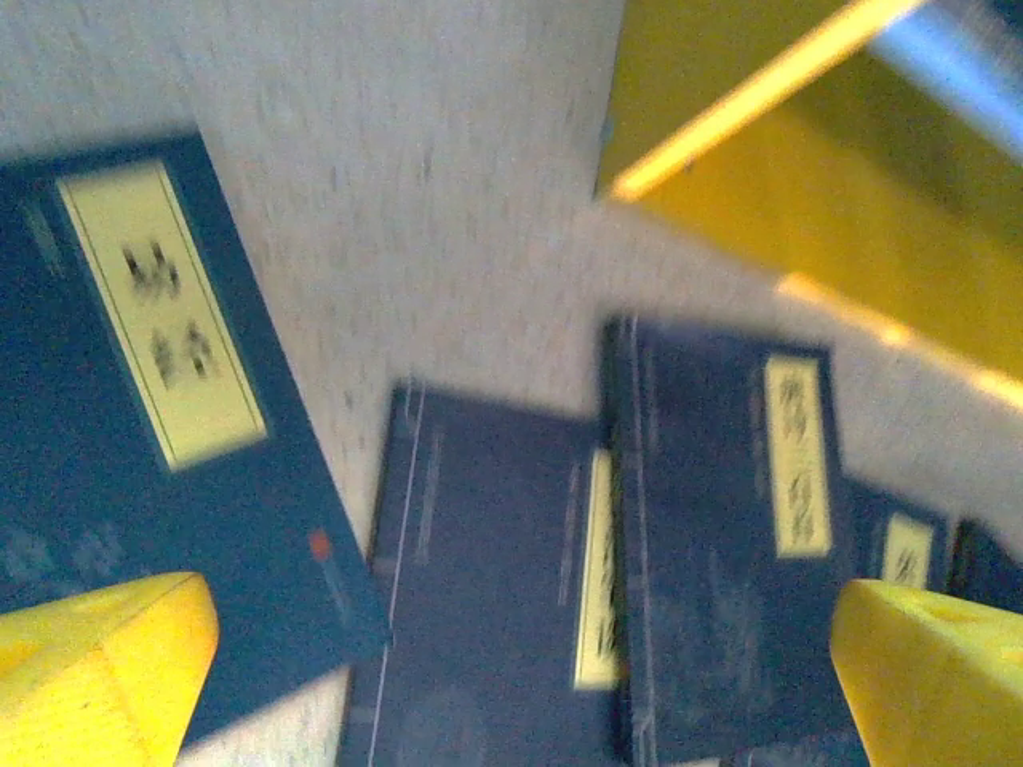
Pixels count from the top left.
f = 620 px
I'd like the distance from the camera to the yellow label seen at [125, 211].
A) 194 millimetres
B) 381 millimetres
A)
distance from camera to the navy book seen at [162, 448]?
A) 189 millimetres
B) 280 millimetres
A)
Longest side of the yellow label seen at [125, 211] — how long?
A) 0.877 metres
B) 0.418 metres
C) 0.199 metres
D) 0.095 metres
D)
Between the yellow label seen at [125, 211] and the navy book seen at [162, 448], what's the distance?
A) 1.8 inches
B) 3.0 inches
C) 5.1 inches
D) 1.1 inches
B)
